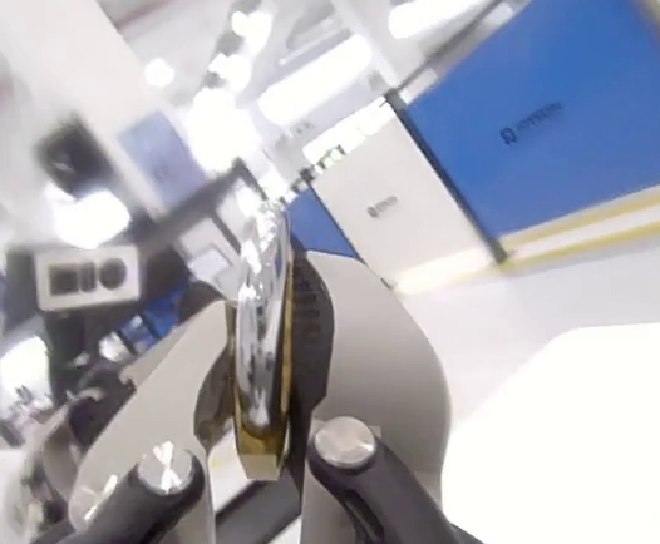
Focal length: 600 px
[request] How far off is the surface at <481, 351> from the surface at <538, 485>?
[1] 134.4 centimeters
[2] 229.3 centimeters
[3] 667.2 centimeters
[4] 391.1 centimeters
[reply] [2] 229.3 centimeters
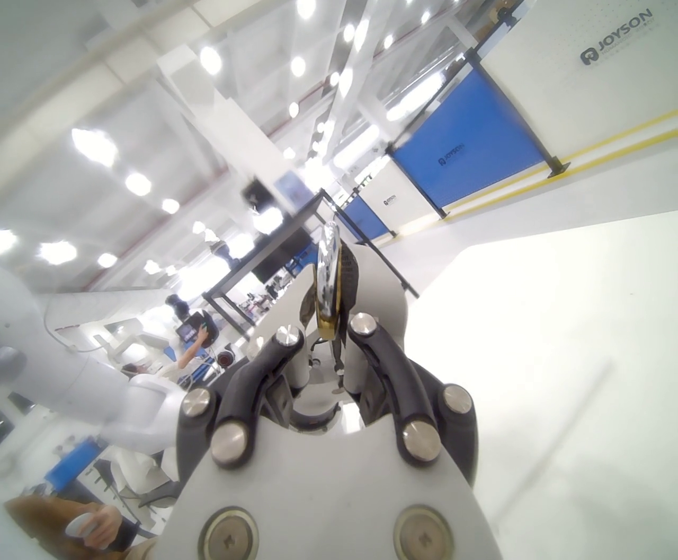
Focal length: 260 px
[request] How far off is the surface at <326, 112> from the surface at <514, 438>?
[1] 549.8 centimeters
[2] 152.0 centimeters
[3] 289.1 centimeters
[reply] [1] 549.8 centimeters
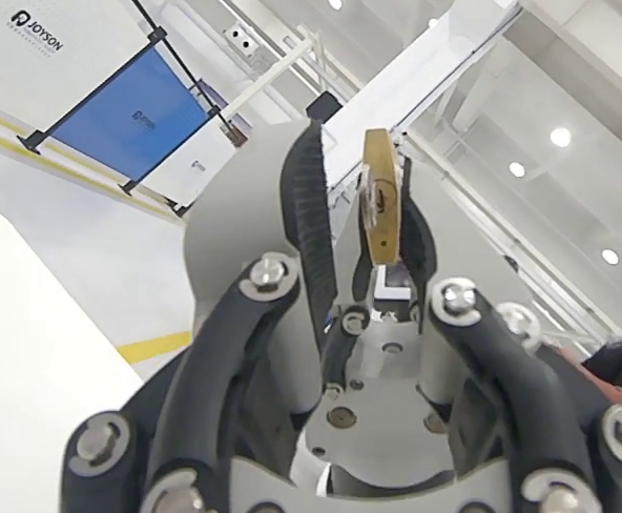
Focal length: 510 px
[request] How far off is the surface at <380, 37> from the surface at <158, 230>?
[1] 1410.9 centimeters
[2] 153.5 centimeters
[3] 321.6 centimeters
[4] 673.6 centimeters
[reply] [3] 321.6 centimeters
